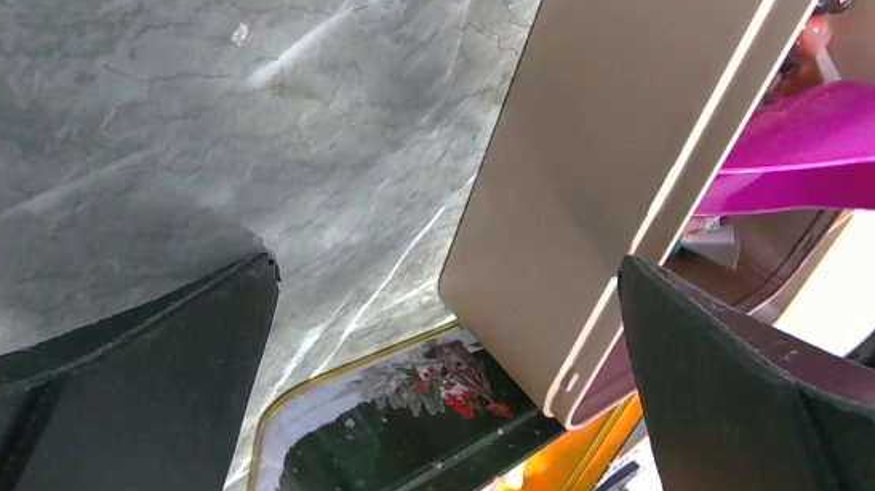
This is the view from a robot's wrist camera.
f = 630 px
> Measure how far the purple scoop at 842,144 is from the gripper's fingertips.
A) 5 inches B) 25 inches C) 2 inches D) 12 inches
A
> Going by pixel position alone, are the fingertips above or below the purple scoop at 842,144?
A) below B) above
A
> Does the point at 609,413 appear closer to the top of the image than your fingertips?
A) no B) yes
A
